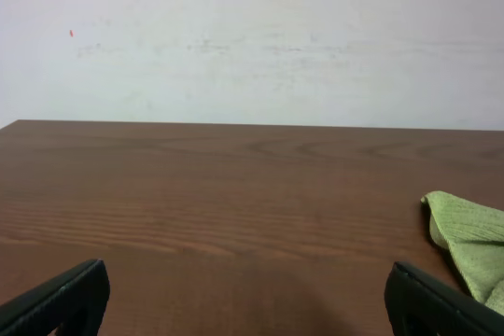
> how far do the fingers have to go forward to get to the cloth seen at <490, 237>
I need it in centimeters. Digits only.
19.8
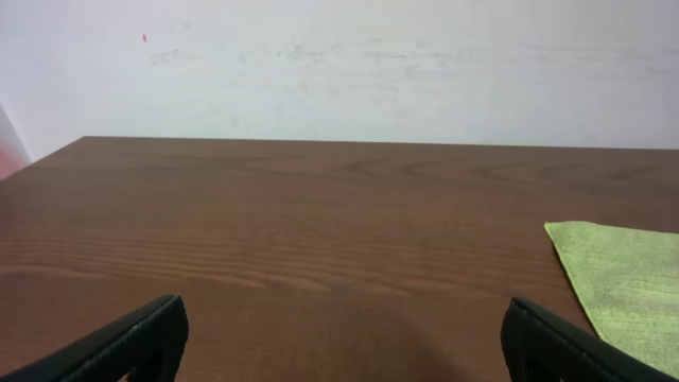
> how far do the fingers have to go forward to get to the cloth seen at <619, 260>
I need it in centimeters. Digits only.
21.4
